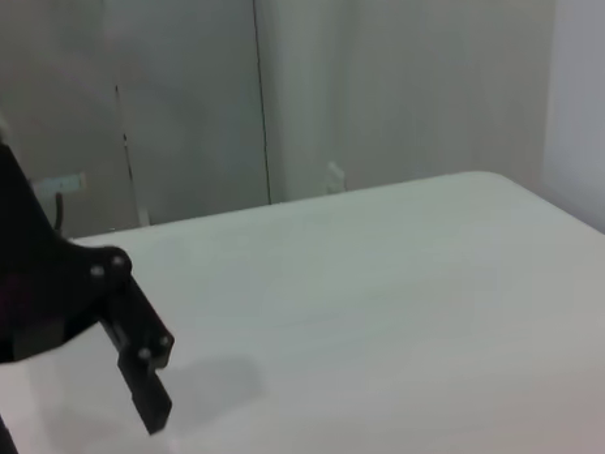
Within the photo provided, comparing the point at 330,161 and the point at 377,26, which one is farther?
the point at 330,161

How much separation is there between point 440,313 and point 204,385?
160mm

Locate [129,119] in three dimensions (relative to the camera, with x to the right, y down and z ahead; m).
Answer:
(-0.374, -0.233, 1.700)

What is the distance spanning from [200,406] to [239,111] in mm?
1352

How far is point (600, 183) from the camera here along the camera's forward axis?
25.75 inches

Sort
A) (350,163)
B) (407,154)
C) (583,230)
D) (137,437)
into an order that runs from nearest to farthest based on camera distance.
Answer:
(137,437), (583,230), (407,154), (350,163)

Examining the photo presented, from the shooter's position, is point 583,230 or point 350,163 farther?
point 350,163

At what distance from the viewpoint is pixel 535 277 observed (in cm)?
55.2

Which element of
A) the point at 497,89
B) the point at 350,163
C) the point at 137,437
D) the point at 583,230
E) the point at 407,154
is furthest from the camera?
the point at 350,163

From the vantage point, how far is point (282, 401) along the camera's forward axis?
1.427 feet

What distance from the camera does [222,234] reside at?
62.4 centimetres

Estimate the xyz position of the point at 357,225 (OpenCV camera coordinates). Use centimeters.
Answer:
(4.4, -0.2, 63.3)

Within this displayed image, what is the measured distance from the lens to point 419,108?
0.955 metres

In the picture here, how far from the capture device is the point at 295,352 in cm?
47.6

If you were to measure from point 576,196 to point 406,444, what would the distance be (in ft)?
1.195

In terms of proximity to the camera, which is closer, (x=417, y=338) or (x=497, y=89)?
(x=417, y=338)

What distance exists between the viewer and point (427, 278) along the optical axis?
1.809 ft

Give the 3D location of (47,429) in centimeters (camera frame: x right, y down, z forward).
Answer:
(-13.4, 10.7, 42.0)

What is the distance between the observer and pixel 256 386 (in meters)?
0.448

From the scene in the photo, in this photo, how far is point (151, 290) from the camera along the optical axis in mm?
548

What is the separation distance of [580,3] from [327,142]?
0.704 m

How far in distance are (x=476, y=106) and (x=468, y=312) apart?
367mm

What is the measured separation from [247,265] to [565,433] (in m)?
0.253
